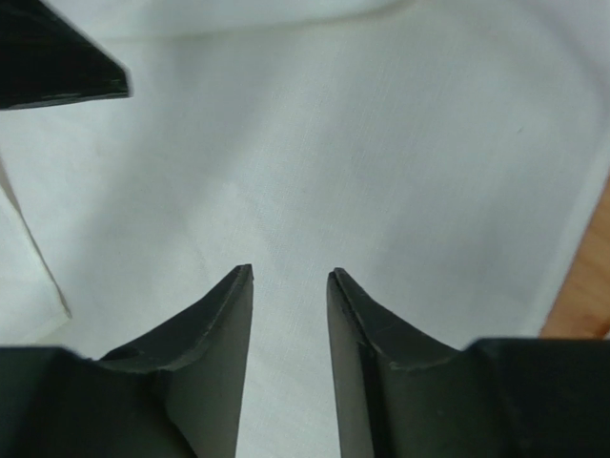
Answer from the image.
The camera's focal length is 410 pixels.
Query: At what distance from the camera does the surface at x=385, y=23 appear?
A) 1.076 m
B) 0.397 m
C) 0.654 m
D) 0.241 m
Result: D
Query: what is distance of the surface at x=265, y=184 to the camera
A) 0.514 m
B) 0.268 m
C) 0.140 m
Result: B
Query: What is the distance between the surface at x=21, y=311 and the surface at x=299, y=283, measured point to point?
A) 0.381 m
B) 0.256 m
C) 0.115 m
D) 0.172 m
Result: B
Query: Can you tell me which is farther away, the surface at x=553, y=116 or the surface at x=21, y=311?
A) the surface at x=553, y=116
B) the surface at x=21, y=311
Result: B
Query: Camera-to-surface at x=363, y=127 range?
A) 0.247 m
B) 0.415 m
Result: A
